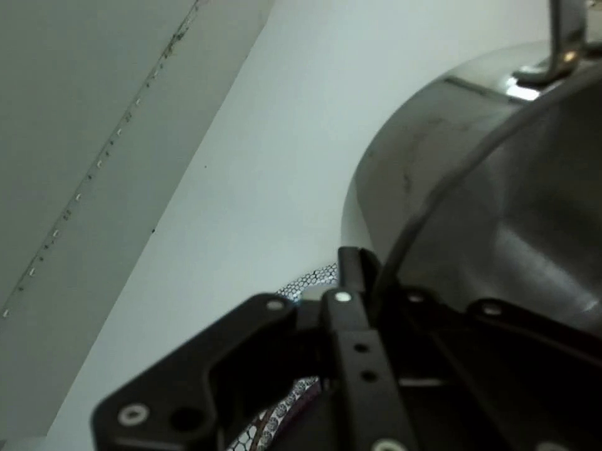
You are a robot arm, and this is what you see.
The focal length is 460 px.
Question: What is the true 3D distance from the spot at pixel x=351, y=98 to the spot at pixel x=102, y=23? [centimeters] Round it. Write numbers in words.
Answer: Thirty-six centimetres.

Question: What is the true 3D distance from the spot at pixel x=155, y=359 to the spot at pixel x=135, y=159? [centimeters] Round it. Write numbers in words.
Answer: Twenty-two centimetres.

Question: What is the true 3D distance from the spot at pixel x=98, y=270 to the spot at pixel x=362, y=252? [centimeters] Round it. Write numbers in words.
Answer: Thirty-eight centimetres.

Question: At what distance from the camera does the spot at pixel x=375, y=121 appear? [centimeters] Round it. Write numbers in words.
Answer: Sixty-one centimetres.

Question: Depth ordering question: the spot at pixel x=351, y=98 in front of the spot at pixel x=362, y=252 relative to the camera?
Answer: No.

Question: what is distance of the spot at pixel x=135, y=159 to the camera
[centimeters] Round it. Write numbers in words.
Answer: Forty-five centimetres.

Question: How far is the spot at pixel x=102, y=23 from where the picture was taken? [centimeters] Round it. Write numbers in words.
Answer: Thirty-four centimetres.

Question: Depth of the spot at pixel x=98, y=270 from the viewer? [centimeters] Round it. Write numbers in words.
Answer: Forty-six centimetres.

